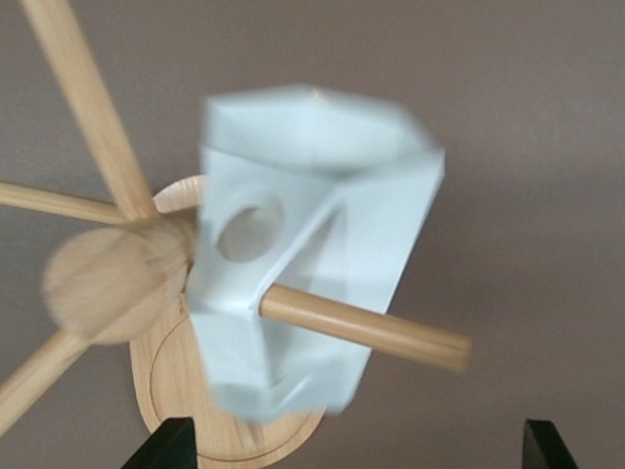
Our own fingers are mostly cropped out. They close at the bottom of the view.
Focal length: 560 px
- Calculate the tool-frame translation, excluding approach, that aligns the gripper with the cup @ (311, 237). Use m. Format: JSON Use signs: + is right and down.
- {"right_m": -0.012, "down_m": -0.065}
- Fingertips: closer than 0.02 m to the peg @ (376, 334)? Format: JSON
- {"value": false}
